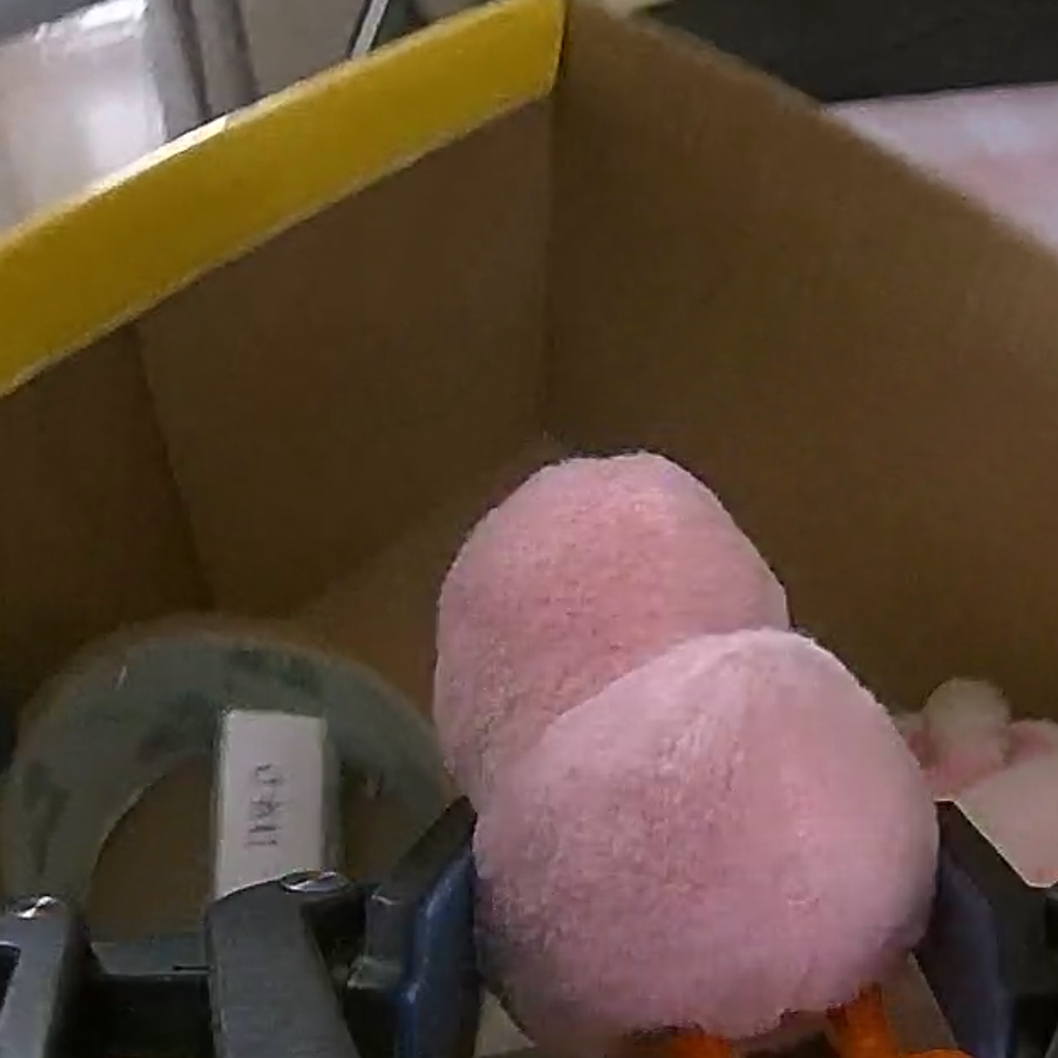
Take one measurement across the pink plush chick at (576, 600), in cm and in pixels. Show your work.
True size ≈ 3.8 cm
Endpoints: (433, 687), (724, 511)
Apparent size = sqrt((724 - 433)^2 + (687 - 511)^2) = 340 px
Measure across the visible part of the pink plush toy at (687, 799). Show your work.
True size ≈ 4.1 cm
Endpoints: (479, 870), (894, 730)
Apparent size = sqrt((894 - 479)^2 + (870 - 730)^2) = 438 px
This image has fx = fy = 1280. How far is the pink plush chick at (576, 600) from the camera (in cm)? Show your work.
Distance from the camera = focal length * true size / apparent size = 1280 * 3.8 / 340 = 14.3 cm
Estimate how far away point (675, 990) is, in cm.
10.5
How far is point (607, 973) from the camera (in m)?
0.107
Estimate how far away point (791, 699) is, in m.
0.110
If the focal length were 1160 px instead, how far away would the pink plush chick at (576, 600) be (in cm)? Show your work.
Distance from the camera = focal length * true size / apparent size = 1160 * 3.8 / 340 = 13.0 cm
